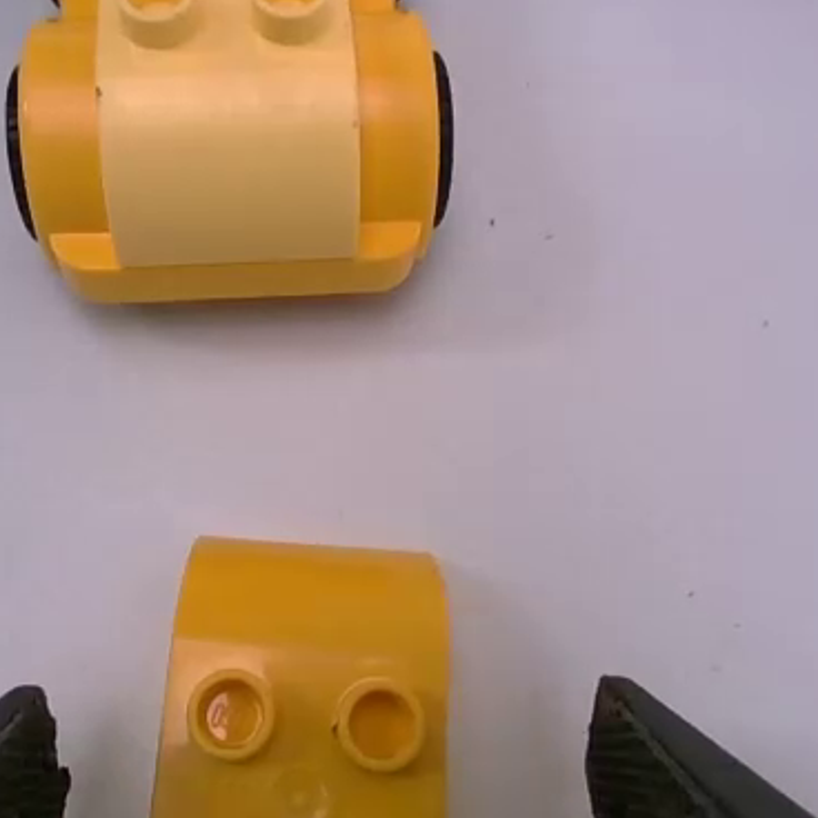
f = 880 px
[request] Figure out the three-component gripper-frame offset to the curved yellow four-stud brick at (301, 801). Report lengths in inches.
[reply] 0.1 inches left / 0.2 inches down / 0.2 inches back.
